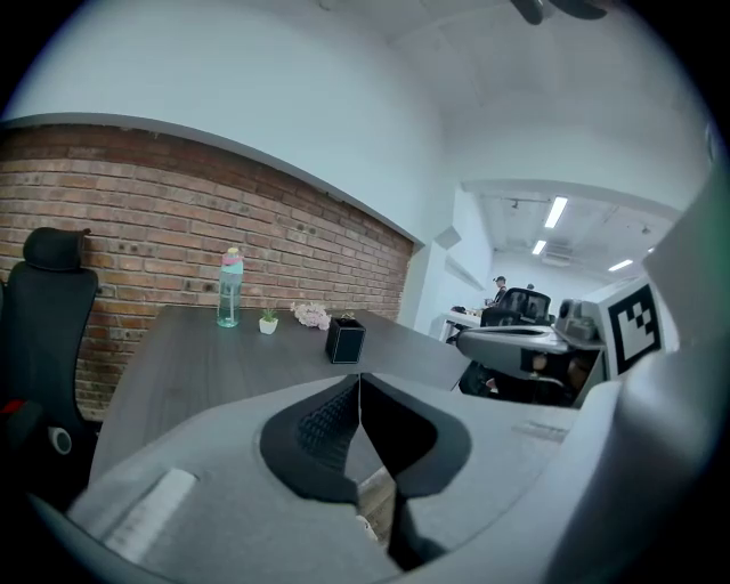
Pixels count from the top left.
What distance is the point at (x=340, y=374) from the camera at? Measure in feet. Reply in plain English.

The camera is 1.5 ft from the point at (x=340, y=374).

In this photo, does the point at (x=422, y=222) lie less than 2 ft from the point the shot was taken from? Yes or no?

no

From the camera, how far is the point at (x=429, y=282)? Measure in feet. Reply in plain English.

Around 5.3 ft.

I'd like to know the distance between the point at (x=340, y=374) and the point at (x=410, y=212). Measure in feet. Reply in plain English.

Straight line: 4.1 ft.

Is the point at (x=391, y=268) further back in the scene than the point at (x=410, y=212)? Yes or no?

yes

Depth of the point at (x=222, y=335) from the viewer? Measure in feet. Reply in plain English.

I'd say 1.5 ft.

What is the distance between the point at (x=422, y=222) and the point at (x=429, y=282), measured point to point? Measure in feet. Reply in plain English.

Around 1.9 ft, point to point.

